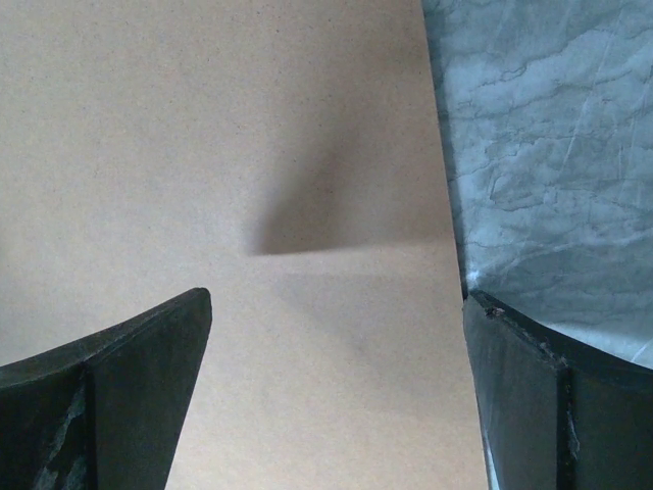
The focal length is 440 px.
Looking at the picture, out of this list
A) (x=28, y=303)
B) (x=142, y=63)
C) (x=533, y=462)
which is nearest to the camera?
(x=533, y=462)

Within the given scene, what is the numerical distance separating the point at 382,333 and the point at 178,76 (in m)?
0.115

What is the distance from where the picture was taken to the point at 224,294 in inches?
7.30

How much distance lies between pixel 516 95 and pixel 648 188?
0.042m

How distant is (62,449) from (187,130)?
0.344 ft

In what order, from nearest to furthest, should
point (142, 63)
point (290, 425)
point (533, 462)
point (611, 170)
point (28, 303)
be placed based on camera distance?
point (533, 462) → point (611, 170) → point (142, 63) → point (290, 425) → point (28, 303)

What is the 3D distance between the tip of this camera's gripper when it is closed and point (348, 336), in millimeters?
33

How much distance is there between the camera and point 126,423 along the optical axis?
0.317ft

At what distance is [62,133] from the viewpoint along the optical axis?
0.562ft

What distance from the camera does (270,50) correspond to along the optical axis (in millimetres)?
129

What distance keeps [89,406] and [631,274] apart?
138 mm

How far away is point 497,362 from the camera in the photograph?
111mm

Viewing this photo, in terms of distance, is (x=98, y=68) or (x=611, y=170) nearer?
(x=611, y=170)

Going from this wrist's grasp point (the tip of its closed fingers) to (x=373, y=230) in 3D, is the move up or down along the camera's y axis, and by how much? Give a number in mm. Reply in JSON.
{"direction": "up", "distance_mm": 23}

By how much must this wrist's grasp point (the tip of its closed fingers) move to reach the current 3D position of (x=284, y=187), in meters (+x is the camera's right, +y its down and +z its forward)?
(-0.018, -0.037, 0.001)

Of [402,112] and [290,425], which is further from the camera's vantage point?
[290,425]

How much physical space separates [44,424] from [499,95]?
0.121 metres

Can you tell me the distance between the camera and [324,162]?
14.1 centimetres

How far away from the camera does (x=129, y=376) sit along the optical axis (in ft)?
0.321

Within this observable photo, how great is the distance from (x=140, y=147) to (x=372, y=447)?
16.3 cm

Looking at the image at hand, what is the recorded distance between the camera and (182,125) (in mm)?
152

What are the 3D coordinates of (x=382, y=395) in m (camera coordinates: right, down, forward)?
(0.024, 0.064, 0.187)

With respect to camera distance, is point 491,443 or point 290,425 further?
point 290,425

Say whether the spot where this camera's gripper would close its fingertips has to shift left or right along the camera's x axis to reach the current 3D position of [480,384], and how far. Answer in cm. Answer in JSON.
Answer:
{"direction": "right", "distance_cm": 4.1}

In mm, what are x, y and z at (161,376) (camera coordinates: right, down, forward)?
(-41, 33, 114)

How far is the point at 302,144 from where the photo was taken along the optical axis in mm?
140

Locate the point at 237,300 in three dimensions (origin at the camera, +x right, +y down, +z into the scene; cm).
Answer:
(-3.6, 2.3, 18.5)
